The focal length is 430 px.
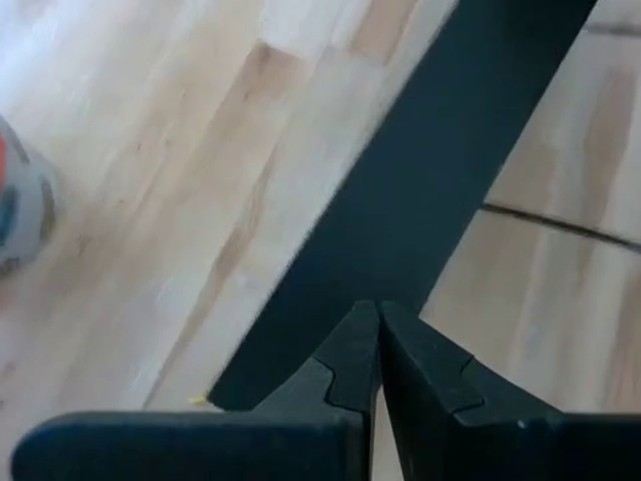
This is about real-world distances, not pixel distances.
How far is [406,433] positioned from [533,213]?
0.796ft

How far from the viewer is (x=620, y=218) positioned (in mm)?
285

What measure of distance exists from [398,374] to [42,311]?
0.734ft

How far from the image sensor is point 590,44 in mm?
327

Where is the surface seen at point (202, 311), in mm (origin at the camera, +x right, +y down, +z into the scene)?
(-65, 40, 241)

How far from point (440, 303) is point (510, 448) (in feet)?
0.730

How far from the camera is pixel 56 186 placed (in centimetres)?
25.2

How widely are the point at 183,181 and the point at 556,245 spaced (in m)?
0.239

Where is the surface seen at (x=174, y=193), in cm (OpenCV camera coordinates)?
(-8.7, -2.8, 26.1)

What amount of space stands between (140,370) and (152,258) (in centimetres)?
6.1

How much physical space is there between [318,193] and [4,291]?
18.1cm

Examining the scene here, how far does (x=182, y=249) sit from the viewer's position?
0.251 m

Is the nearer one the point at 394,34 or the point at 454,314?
the point at 454,314

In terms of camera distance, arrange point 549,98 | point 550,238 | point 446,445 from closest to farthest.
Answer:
point 446,445 → point 550,238 → point 549,98

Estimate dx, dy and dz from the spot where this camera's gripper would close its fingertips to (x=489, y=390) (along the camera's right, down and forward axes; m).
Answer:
(0.010, 0.001, -0.049)

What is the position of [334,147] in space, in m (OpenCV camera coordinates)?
(0.009, -0.060, 0.280)

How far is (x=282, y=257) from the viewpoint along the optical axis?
0.836 feet

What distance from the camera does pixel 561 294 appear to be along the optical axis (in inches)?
10.46

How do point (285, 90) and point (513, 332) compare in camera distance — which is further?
point (285, 90)

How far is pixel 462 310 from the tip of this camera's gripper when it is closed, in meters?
0.165

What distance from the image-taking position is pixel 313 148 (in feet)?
0.912

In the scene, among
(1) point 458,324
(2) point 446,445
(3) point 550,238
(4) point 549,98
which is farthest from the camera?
(4) point 549,98

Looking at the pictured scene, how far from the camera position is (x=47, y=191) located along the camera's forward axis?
0.788ft

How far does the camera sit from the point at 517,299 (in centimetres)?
26.2

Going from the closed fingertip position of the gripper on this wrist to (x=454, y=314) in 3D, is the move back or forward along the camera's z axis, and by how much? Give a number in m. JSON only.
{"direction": "forward", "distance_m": 0.146}

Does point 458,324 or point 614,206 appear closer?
point 458,324

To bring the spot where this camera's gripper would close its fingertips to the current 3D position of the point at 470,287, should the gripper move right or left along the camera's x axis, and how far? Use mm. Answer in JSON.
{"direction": "right", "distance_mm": 78}
